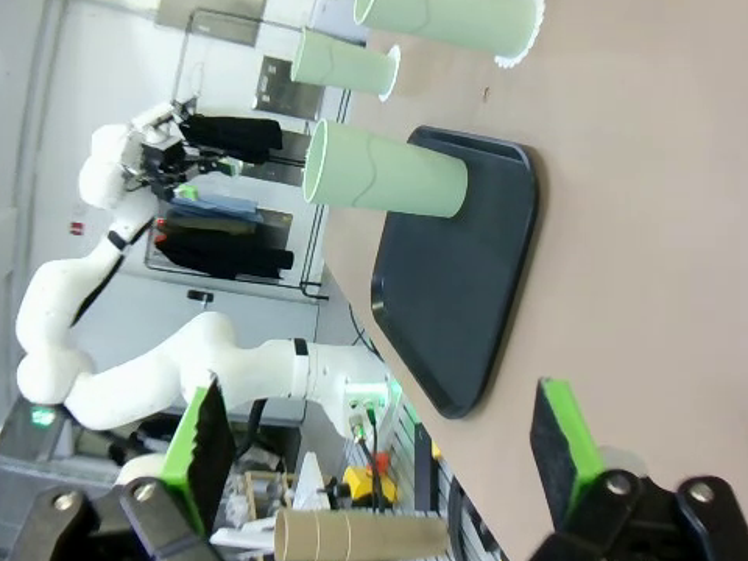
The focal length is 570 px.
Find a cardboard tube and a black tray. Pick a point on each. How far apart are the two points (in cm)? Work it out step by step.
Cardboard tube: at (320, 538), depth ≈ 69.6 cm
Black tray: at (444, 285), depth ≈ 59.2 cm
Gap in the image plane ≈ 38.9 cm
Depth gap = 69.6 − 59.2 = 10.4 cm
Total distance = √(gap in the image plane² + depth gap²) = √(38.9² + 10.4²) = 40.3 cm
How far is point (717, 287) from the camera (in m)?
0.270
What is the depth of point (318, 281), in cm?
449.9
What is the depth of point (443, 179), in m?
0.569
